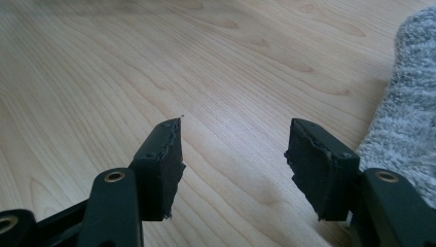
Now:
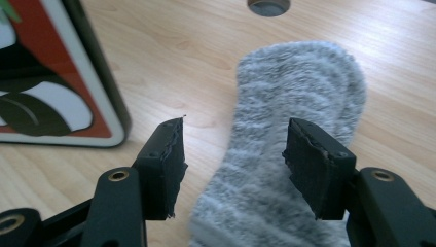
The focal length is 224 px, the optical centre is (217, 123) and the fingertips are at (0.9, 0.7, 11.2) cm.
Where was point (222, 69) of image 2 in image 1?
[355, 36]
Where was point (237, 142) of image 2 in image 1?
[394, 110]
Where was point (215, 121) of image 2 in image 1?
[349, 90]
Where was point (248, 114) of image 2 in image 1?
[417, 79]
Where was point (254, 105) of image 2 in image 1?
[429, 69]
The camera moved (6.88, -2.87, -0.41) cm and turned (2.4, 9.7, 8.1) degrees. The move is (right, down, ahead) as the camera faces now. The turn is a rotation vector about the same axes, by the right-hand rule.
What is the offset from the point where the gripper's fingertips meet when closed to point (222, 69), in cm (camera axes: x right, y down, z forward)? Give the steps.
In image 1: (355, 36)
Lens distortion: small
With the camera's turn undone = (355, 36) rotated by (-2.4, -9.7, -8.1) degrees = (294, 39)
Parallax in x = 294 - 222 = 72 px
Pixels from centre = 294 - 217 = 77 px
Depth = (focal length × move right - pixels from centre × move ahead) / parallax = (224 × 6.88 - 77 × (-0.41)) / 72 = (1541.12 - (-31.57)) / 72 = 1572.69 / 72 = 21.8 cm
Right of the camera = (x - centre x) × depth / focal length = (222 - 217) × 21.8 / 224 = 0.5 cm
Down from the camera = (y - centre y) × depth / focal length = (69 - 123) × 21.8 / 224 = -5.3 cm
Offset = (right, down, depth) - fingertips = (0.5, -5.3, 21.8) - (0.9, 0.7, 11.2) = (-0.4, -6.0, 10.6) cm
If I closed now, would that point be between the fingertips? no
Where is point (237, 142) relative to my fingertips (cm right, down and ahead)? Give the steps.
In image 1: (394, 110)
Lens distortion: small
With the camera's turn undone = (394, 110) rotated by (-2.4, -9.7, -8.1) degrees = (336, 101)
Parallax in x = 336 - 237 = 99 px
Pixels from centre = 336 - 217 = 119 px
Depth = (focal length × move right - pixels from centre × move ahead) / parallax = (224 × 6.88 - 119 × (-0.41)) / 99 = (1541.12 - (-48.79)) / 99 = 1589.91 / 99 = 16.1 cm
Right of the camera = (x - centre x) × depth / focal length = (237 - 217) × 16.1 / 224 = 1.4 cm
Down from the camera = (y - centre y) × depth / focal length = (142 - 123) × 16.1 / 224 = 1.4 cm
Offset = (right, down, depth) - fingertips = (1.4, 1.4, 16.1) - (0.9, 0.7, 11.2) = (0.5, 0.7, 4.9) cm
If I closed now, would that point be between the fingertips? no
